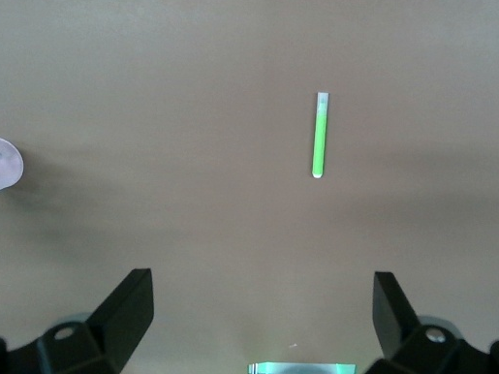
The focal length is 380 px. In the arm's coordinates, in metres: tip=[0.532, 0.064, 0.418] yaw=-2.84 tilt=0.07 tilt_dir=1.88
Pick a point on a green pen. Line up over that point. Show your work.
Green pen: at (323, 97)
Spot straight below the gripper: (282, 129)
Error right in the image ≈ 0.063 m
Error up in the image ≈ 0.048 m
Image right, in the arm's axes = (cos(yaw), sin(yaw)) = (cos(-2.84), sin(-2.84)) = (-0.955, -0.297)
Image up, in the arm's axes = (-sin(yaw), cos(yaw)) = (0.297, -0.955)
Move = error right · image right + error up · image up = 0.063 · (-0.955, -0.297) + 0.048 · (0.297, -0.955) = (-0.046, -0.065) m
New position = tip + move = (0.532, 0.064) + (-0.046, -0.065) = (0.486, -0.001) m
Distance to move = √((-0.046)² + (-0.065)²) = 0.080 m
Lined up already (within 0.02 m)? 0.080 ≥ 0.02, so no
